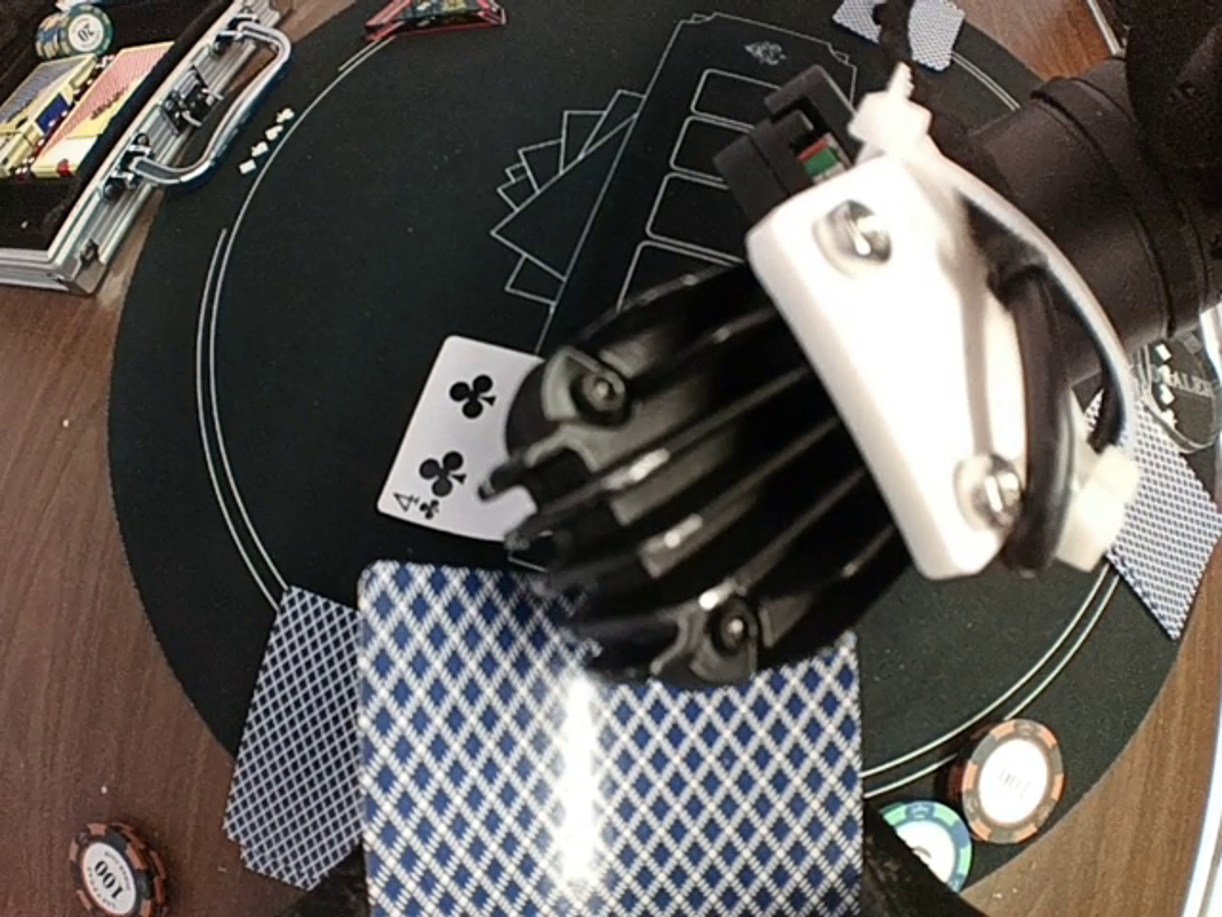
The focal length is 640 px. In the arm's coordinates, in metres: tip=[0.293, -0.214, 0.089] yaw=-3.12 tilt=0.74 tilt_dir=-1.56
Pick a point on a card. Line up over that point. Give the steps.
Card: at (451, 449)
Where the gripper would land: (635, 810)
Offset right in the picture ≈ -0.055 m
Offset up in the picture ≈ 0.088 m
Picture right, in the arm's axes = (cos(yaw), sin(yaw)) = (cos(-3.12), sin(-3.12)) = (-1.000, -0.022)
Picture up, in the arm's axes = (-sin(yaw), cos(yaw)) = (0.022, -1.000)
Move = offset right × picture right + offset up × picture up = -0.055 × (-1.000, -0.022) + 0.088 × (0.022, -1.000) = (0.057, -0.087) m
Target = tip + move = (0.293, -0.214) + (0.057, -0.087) = (0.350, -0.301) m
Distance to move = √(0.057² + (-0.087)²) = 0.104 m
Lined up before the move (within 0.02 m)? 0.104 ≥ 0.02, so no
